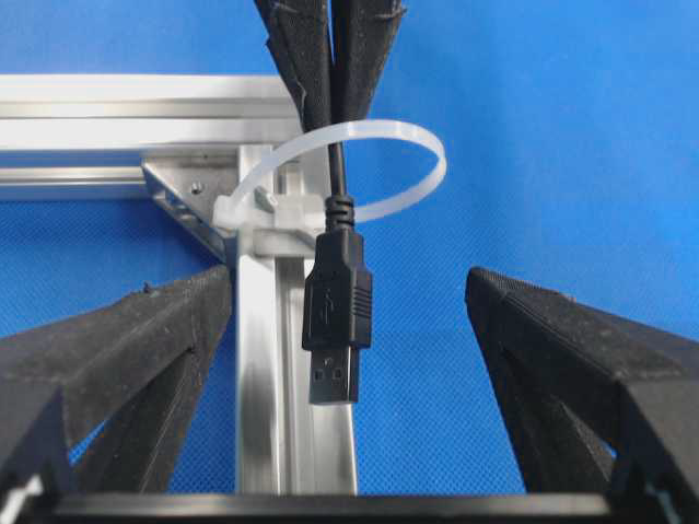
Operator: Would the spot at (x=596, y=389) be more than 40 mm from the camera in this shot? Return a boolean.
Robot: true
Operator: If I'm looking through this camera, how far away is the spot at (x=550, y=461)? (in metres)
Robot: about 0.119 m
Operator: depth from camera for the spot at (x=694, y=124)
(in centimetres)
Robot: about 28.4 cm
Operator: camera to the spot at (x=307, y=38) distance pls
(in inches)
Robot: about 6.5 in
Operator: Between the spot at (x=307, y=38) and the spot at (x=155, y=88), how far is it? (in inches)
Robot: about 3.2 in
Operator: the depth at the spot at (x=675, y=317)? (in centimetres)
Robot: about 23.8 cm
